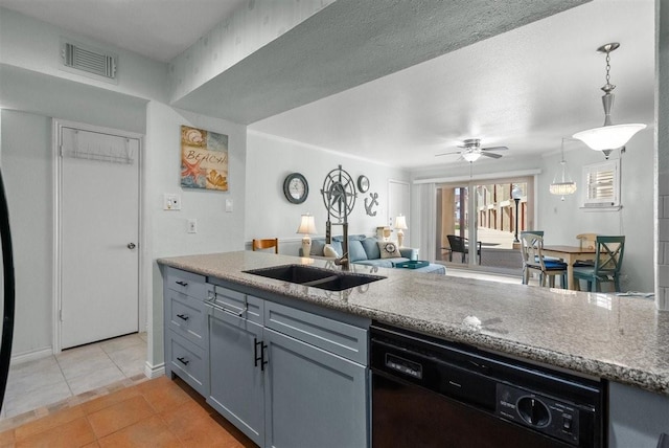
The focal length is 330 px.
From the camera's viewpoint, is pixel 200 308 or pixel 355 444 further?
pixel 200 308

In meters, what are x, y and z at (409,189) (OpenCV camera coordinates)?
(1.72, -0.78, 7.60)

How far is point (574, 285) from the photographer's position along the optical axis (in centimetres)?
441

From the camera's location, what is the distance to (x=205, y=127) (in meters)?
2.61

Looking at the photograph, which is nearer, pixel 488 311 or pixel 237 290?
pixel 488 311

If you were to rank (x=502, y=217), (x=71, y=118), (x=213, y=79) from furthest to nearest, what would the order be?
(x=502, y=217) > (x=71, y=118) > (x=213, y=79)

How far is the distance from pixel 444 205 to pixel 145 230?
639 cm

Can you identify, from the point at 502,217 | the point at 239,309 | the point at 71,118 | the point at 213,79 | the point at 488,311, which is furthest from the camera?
the point at 502,217

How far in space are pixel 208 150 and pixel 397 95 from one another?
70.3 inches

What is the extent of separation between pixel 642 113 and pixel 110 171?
5.52 m

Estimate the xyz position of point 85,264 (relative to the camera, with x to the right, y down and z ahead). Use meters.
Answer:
(-2.25, 0.36, 2.96)

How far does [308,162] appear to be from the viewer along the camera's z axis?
17.3ft

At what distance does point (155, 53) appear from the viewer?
2.24 m

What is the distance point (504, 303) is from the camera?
1162mm

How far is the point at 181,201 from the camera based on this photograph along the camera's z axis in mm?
2477

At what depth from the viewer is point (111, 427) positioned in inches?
71.6

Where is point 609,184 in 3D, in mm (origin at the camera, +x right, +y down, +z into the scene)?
(3944, -561, 4715)

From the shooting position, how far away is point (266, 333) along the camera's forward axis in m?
1.50

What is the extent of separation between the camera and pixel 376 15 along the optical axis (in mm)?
1344

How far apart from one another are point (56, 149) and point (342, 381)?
3.08 m

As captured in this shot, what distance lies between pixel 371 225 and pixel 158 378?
4.74m

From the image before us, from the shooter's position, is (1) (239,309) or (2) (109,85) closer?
(1) (239,309)

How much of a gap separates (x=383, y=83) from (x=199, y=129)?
5.16 feet
